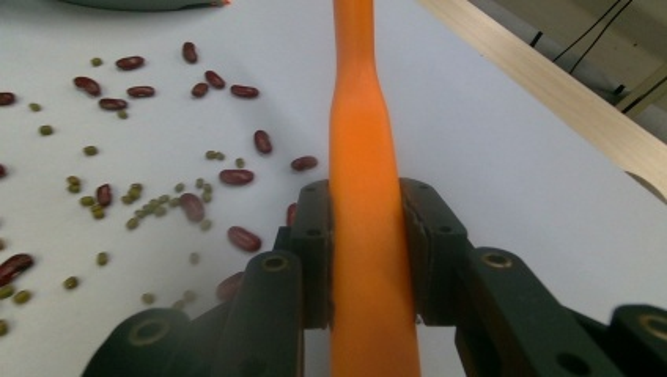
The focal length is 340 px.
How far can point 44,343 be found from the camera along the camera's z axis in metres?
0.124

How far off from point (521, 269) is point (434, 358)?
0.096m

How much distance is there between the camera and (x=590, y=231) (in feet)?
0.639

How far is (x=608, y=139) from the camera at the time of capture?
27.7cm

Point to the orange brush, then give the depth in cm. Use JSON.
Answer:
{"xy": [362, 204], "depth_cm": 8.9}

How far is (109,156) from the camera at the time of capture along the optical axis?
0.565ft

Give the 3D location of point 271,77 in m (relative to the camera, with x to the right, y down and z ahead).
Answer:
(-0.040, -0.072, 0.224)

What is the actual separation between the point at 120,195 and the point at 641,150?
0.370 meters

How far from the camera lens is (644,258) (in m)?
0.190

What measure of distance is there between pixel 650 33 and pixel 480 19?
99.4cm

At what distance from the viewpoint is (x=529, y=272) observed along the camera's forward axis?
65 millimetres

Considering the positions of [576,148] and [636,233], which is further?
[576,148]

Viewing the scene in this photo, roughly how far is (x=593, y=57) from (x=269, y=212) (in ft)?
4.321

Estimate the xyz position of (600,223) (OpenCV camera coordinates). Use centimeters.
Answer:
(15.7, 2.1, 19.9)

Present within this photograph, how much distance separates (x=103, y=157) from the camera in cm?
17.1

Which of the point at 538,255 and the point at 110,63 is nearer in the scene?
the point at 538,255

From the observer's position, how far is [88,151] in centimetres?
16.9
